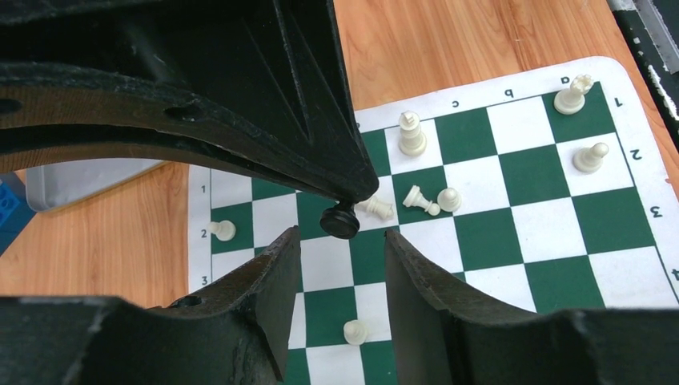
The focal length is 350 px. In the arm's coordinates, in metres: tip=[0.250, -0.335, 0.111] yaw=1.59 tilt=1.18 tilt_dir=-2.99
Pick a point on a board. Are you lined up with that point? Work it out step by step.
Board: at (557, 238)
Where the gripper would land if lowered vertically: (342, 236)
Gap right in the image ≈ 0.110 m
Gap up in the image ≈ 0.010 m
Image right, in the arm's axes = (cos(yaw), sin(yaw)) = (cos(1.59), sin(1.59)) = (-0.019, 1.000)
Image up, in the arm's axes = (-sin(yaw), cos(yaw)) = (-1.000, -0.019)
Move = gap right × image right + gap up × image up = 0.110 × (-0.019, 1.000) + 0.010 × (-1.000, -0.019) = (-0.012, 0.110) m
Target = tip + move = (0.250, -0.335) + (-0.012, 0.110) = (0.238, -0.225) m
Distance to move = √((-0.012)² + 0.110²) = 0.111 m
Lined up (within 0.02 m)? 0.111 ≥ 0.02, so no
